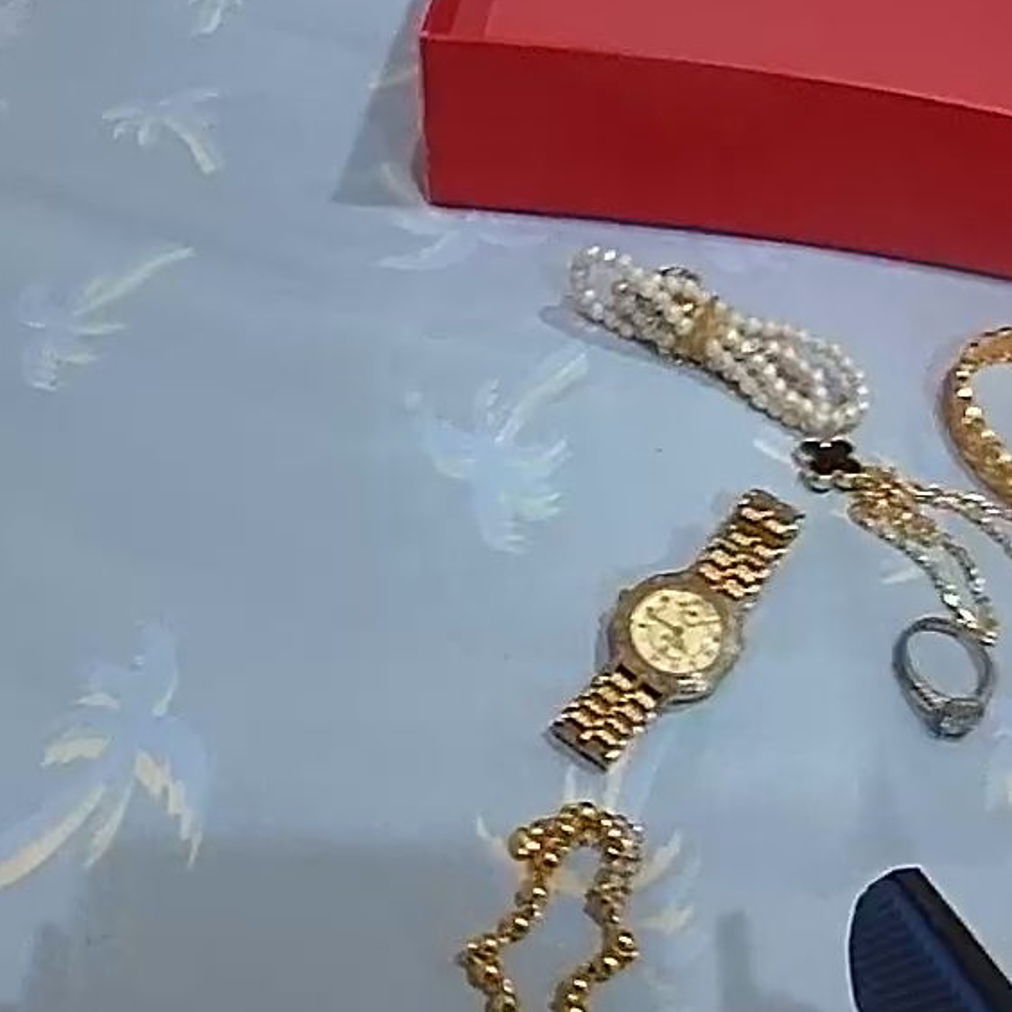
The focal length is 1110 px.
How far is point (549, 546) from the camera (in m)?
0.206
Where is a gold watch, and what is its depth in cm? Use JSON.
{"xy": [673, 625], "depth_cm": 18.7}
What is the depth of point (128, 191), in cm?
28.7
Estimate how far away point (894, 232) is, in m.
0.247
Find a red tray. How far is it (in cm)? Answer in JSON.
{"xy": [682, 18], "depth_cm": 33.6}
